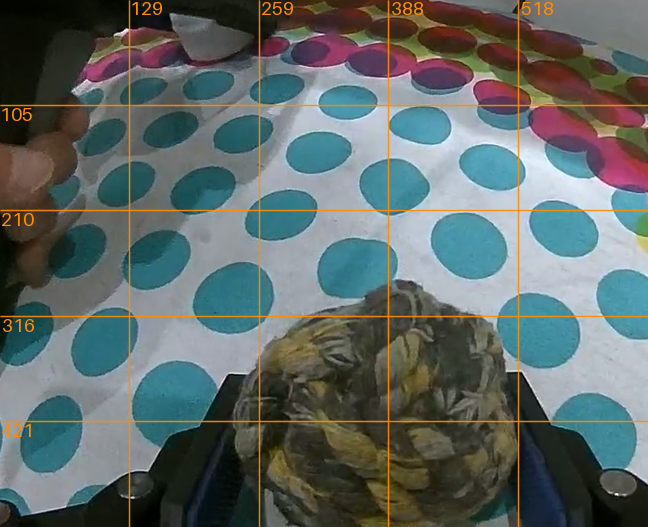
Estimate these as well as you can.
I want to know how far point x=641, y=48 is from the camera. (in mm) 219 mm
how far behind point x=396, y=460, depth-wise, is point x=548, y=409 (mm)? 43 mm
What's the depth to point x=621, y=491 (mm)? 67 mm
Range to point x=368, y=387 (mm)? 79 mm
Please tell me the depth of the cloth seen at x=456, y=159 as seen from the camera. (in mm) 177 mm
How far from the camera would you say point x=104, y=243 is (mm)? 169 mm
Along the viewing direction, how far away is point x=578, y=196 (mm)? 161 mm
